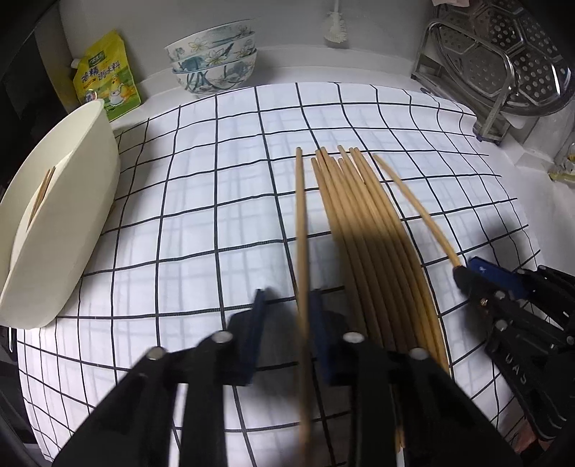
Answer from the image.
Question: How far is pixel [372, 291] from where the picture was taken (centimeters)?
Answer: 12.7

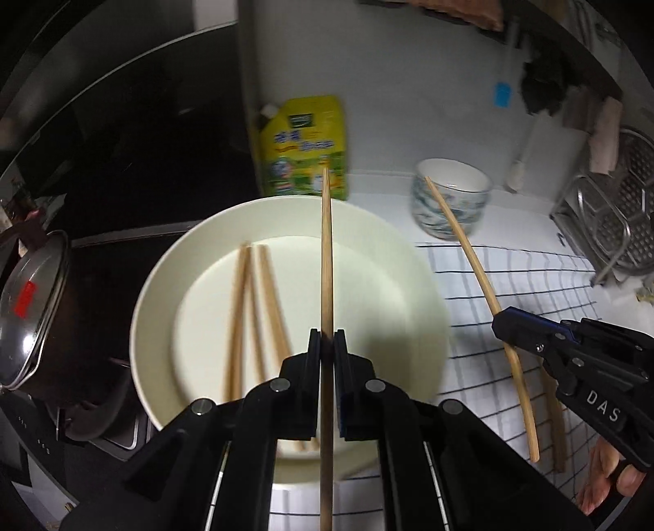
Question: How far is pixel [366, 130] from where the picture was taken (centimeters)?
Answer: 34.1

